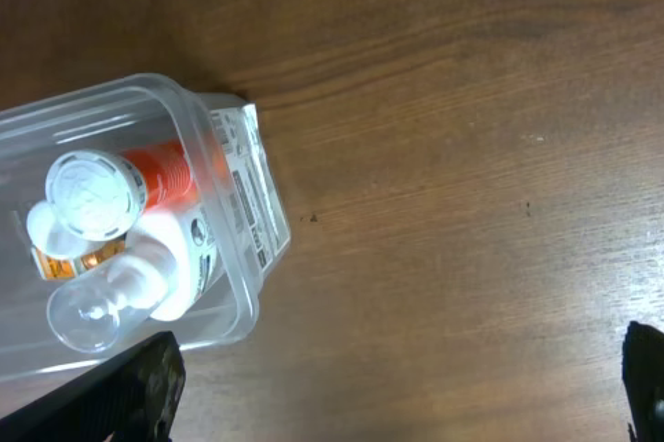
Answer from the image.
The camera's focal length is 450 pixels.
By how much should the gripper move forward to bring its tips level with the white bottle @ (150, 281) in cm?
Approx. 9.1 cm.
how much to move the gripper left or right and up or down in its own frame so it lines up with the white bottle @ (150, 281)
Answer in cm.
Move 10.5 cm to the left and 4.7 cm down.
